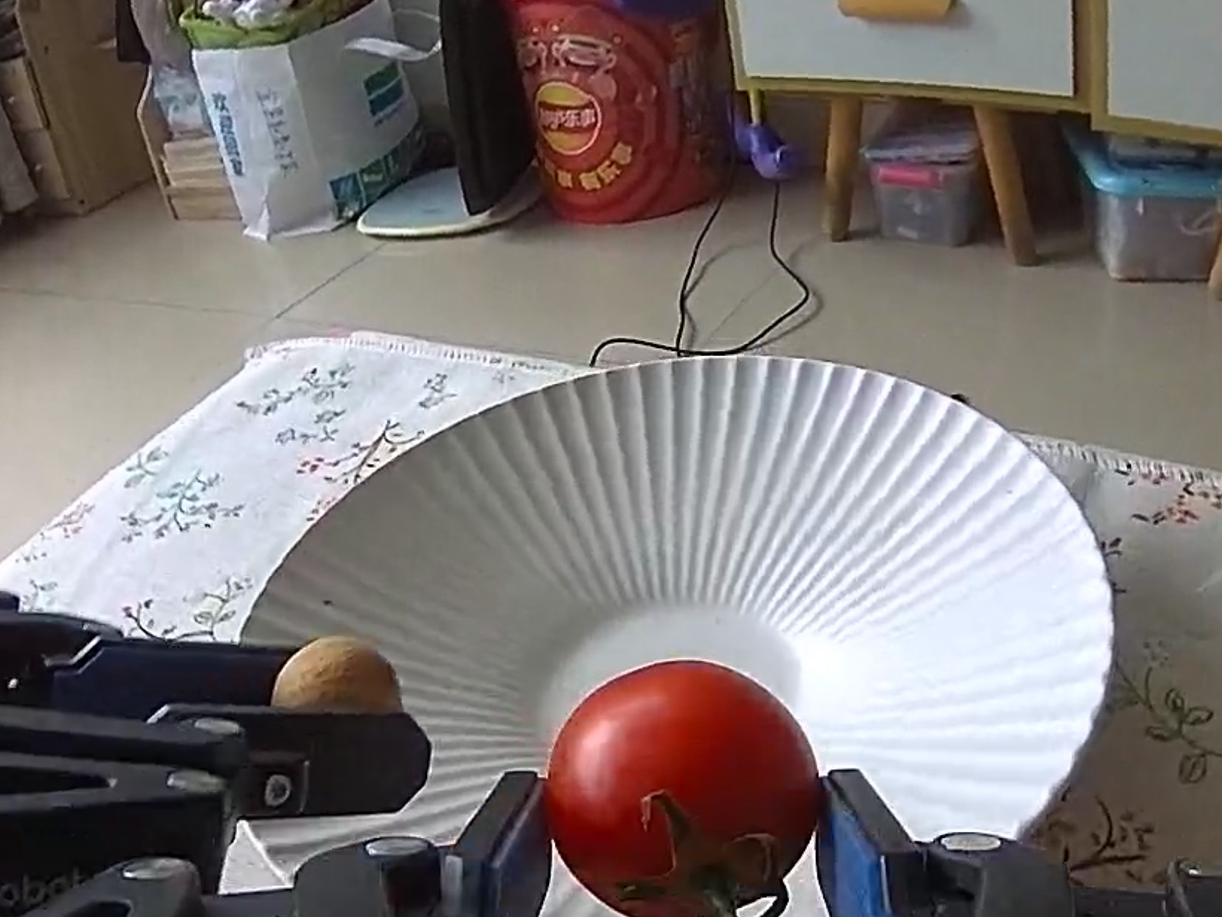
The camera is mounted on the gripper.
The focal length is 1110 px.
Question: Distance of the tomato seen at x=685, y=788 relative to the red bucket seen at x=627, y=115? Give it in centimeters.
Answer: 127.0 cm.

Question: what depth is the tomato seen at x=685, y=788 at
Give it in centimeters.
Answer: 12.9 cm.

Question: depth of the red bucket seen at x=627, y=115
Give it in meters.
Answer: 1.276 m.

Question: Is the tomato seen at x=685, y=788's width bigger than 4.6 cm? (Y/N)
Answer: N.

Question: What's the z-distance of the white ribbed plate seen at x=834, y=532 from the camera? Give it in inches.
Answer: 11.6 in.

